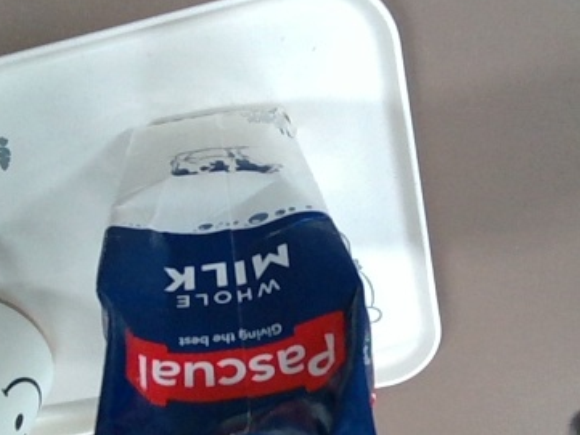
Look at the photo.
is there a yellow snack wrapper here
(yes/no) No.
